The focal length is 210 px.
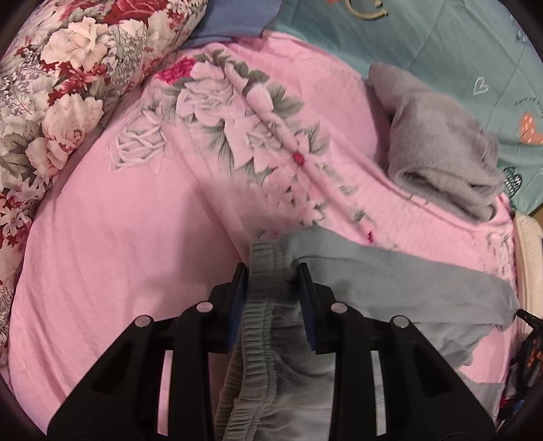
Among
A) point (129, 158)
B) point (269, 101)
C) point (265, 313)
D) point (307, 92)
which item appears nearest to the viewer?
point (265, 313)

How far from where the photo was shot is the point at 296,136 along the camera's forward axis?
0.18 metres

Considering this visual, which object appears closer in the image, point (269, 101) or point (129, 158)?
point (129, 158)

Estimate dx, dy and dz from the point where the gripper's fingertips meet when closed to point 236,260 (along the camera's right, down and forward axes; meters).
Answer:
(-0.022, -0.006, 0.001)

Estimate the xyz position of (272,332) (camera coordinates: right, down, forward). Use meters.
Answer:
(0.000, 0.072, 0.114)

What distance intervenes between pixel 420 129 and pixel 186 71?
0.26m

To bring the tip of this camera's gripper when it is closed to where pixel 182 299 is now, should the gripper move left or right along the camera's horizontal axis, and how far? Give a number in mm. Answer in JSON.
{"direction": "left", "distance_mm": 54}

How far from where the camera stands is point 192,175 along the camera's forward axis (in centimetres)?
14.8

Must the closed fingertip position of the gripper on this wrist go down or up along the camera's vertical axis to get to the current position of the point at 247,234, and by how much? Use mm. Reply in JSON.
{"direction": "up", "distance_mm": 22}

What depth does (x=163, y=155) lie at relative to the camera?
14.8 cm

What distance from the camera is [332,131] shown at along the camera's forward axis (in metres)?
0.18

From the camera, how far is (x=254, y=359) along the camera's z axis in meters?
0.10

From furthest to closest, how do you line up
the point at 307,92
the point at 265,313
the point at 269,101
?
the point at 307,92 > the point at 269,101 > the point at 265,313

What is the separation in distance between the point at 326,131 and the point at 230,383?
0.22 metres

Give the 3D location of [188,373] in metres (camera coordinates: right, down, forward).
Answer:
(-0.024, 0.046, 0.044)

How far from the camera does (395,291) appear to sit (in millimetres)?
147

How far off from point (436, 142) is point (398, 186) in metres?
0.06

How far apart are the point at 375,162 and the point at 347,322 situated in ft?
0.57

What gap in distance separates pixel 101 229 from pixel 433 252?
30.9 centimetres

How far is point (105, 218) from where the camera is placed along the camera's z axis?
0.387ft

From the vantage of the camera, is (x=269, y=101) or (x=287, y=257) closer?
(x=287, y=257)

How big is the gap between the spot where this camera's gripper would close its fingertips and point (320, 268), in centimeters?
3.3

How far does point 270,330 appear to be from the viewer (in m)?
0.11

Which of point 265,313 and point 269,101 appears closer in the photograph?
point 265,313

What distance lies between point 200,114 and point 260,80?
0.238 feet

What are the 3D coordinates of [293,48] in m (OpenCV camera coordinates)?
(0.033, -0.247, 0.233)

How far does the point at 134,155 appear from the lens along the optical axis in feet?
0.47
